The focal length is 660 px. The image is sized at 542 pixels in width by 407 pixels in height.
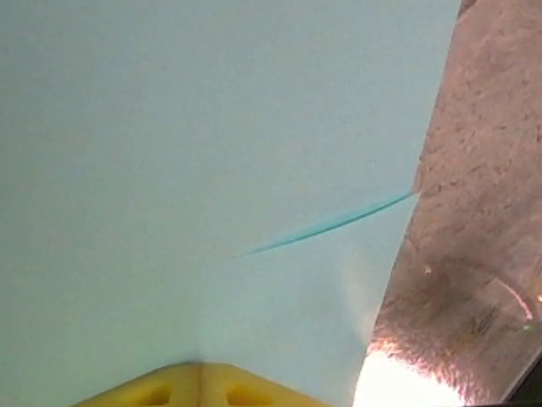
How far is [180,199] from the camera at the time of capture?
77 millimetres

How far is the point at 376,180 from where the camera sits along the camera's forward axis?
119 millimetres

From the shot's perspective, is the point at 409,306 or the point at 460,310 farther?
the point at 460,310

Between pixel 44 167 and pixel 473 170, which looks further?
pixel 473 170

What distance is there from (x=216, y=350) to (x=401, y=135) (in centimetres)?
5.1

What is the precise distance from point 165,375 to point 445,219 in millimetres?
92

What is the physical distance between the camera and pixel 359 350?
0.14 meters

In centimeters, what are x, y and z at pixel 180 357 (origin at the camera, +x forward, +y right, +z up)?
(9.1, -1.2, -2.1)

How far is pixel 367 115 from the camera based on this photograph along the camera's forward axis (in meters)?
0.11

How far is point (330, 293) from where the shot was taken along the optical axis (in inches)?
4.79

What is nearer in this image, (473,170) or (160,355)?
(160,355)

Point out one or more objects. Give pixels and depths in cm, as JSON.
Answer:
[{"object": "paper", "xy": [91, 69], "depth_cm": 5.9}]

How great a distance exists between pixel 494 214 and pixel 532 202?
0.04 meters

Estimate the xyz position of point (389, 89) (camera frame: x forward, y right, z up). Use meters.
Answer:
(0.110, 0.019, 0.019)

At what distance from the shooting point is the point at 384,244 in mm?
133

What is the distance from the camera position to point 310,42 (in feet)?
0.28

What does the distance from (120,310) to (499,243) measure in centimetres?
15.4

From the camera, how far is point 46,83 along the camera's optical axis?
0.06 m
